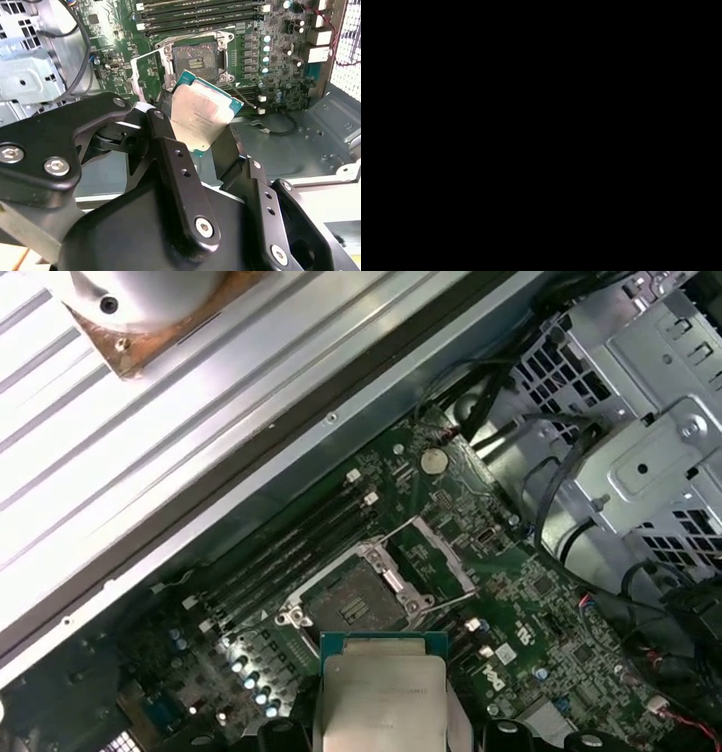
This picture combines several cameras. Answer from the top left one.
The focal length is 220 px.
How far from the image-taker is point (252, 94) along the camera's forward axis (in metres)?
0.325

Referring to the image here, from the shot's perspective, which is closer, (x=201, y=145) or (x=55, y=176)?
(x=55, y=176)

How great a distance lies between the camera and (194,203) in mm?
68

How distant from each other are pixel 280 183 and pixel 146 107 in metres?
0.080

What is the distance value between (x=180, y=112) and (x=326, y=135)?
195mm

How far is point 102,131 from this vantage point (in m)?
0.099

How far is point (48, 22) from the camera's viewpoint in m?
0.292

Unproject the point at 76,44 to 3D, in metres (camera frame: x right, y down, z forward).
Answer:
(-0.143, -0.125, 0.308)

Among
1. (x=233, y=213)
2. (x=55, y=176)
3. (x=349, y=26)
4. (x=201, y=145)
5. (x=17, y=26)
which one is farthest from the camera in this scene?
(x=17, y=26)

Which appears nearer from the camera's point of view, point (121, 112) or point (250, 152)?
point (121, 112)

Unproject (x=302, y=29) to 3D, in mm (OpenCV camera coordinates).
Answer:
(148, -127, 268)

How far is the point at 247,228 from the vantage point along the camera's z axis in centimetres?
7.9

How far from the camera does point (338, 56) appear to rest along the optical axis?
0.841 ft

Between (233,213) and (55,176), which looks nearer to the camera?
(55,176)

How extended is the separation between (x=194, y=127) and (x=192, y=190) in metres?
0.081

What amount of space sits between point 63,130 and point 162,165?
3.6 centimetres

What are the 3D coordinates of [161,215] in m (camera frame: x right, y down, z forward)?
(-0.006, 0.025, 0.067)

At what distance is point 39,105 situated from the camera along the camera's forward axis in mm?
285

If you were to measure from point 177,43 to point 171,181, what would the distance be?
25.3 centimetres

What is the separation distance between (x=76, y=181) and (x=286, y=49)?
1.006ft

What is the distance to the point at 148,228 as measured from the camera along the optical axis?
0.062 meters

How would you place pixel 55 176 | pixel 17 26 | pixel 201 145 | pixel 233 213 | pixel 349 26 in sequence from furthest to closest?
pixel 17 26 > pixel 349 26 > pixel 201 145 > pixel 233 213 > pixel 55 176

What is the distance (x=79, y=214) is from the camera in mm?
64
